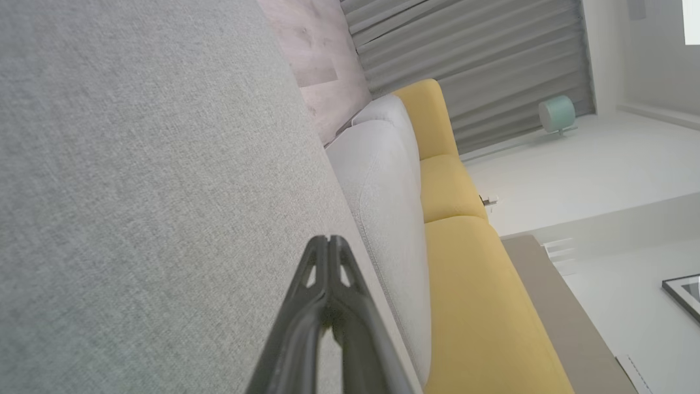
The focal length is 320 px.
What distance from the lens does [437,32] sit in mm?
3281

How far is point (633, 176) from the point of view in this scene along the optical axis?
79.60 inches

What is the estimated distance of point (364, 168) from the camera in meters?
0.824

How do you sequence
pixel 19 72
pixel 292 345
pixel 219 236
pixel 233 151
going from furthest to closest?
pixel 233 151, pixel 219 236, pixel 19 72, pixel 292 345

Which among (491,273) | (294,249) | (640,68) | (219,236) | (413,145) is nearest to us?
(219,236)

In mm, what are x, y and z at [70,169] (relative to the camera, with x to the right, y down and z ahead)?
(-104, -11, 110)

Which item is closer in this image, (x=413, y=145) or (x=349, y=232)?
(x=349, y=232)

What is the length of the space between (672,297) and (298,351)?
2.087m

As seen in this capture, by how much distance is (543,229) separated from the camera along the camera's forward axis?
187.1cm

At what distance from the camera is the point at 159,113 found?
0.157 metres

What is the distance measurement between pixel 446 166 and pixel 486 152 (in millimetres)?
1234

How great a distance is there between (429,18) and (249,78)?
11.475ft

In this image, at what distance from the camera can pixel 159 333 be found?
0.399ft

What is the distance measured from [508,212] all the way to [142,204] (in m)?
2.326

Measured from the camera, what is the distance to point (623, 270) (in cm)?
171.8

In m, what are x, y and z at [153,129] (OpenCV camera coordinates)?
(-0.096, -0.033, 0.151)

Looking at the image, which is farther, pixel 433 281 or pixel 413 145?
pixel 413 145

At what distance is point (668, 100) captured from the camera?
8.834 feet

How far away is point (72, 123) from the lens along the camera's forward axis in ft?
0.379

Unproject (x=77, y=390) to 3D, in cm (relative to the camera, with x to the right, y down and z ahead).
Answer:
(-9.0, 6.4, 9.1)

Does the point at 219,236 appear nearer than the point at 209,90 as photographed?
Yes

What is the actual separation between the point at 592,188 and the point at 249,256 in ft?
8.043

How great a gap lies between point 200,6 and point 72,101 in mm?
154
